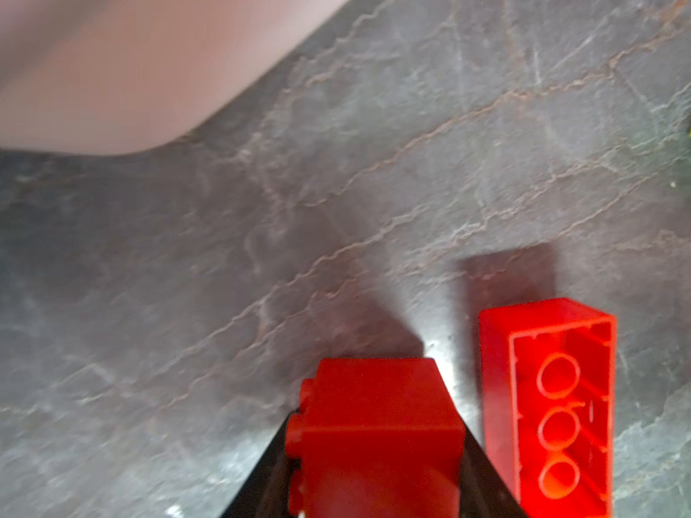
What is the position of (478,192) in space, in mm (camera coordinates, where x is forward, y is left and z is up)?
(94, -44, 21)

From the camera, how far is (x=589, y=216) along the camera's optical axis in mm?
95

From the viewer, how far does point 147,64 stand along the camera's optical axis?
0.083 meters

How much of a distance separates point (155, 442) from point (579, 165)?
0.167 meters

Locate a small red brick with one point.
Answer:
[377,396]

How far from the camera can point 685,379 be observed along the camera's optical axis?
0.105 metres

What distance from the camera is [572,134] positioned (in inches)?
3.57

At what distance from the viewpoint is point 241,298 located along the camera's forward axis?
0.099 meters

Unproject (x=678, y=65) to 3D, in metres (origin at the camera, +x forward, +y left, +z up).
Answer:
(0.087, -0.110, 0.060)

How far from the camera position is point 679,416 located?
0.352ft

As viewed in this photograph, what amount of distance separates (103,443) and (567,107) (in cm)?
18.5

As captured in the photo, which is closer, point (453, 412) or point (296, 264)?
point (453, 412)

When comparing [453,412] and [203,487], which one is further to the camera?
[203,487]

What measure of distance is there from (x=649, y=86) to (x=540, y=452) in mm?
116

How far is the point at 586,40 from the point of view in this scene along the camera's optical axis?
0.086 m

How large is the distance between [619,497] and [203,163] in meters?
0.197

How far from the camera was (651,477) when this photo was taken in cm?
11.2
